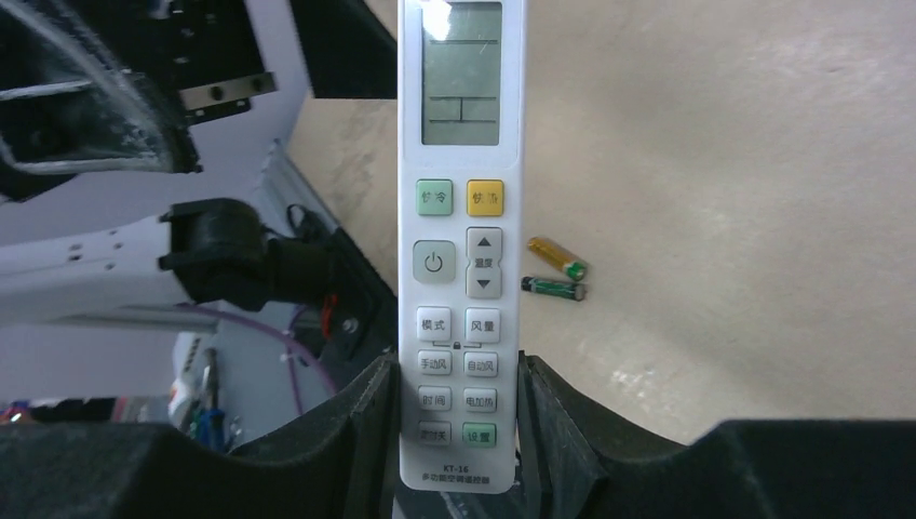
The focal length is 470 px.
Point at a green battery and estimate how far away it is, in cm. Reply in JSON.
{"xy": [544, 248], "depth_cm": 29.4}
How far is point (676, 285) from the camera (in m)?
0.239
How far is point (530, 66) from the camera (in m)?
0.335
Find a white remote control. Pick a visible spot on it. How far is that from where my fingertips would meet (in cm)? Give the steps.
Where the fingertips would meet: at (460, 349), depth ~ 14.8 cm
White remote control: at (459, 37), depth ~ 12.3 cm
Forward = object depth - fingertip depth = 12.3 - 14.8 = -2.5 cm
Right of the fingertips ~ 0.0 cm
Down from the fingertips ~ -8.6 cm
Distance = sqrt(forward**2 + right**2 + down**2) = sqrt((-2.5)**2 + 0.0**2 + (-8.6)**2) = 9.0 cm
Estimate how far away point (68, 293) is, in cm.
36.2
